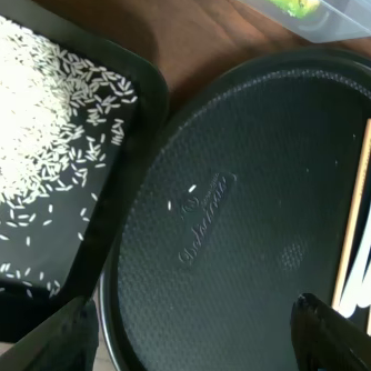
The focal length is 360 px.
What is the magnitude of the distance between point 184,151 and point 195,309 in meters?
0.135

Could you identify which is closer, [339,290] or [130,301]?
[130,301]

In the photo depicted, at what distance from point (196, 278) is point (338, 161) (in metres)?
0.168

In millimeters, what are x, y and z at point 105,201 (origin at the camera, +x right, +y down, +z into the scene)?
(-55, 11, 255)

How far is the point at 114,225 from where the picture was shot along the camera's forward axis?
25.1 cm

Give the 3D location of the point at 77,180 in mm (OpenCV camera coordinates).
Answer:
(-73, -3, 247)

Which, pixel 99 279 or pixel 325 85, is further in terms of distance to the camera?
pixel 325 85

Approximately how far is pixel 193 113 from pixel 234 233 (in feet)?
0.353

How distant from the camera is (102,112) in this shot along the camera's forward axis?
24.3 cm

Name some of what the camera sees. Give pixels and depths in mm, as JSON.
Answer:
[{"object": "rice tray", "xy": [91, 191], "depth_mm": 252}]

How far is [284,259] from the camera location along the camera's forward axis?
13.06 inches

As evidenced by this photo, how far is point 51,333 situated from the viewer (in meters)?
0.071

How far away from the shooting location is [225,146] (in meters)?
0.284

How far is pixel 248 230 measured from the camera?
0.309 meters

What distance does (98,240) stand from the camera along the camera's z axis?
0.254m

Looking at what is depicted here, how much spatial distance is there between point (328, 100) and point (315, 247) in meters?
0.137

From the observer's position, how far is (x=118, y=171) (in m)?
0.254

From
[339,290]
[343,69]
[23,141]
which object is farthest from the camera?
[339,290]
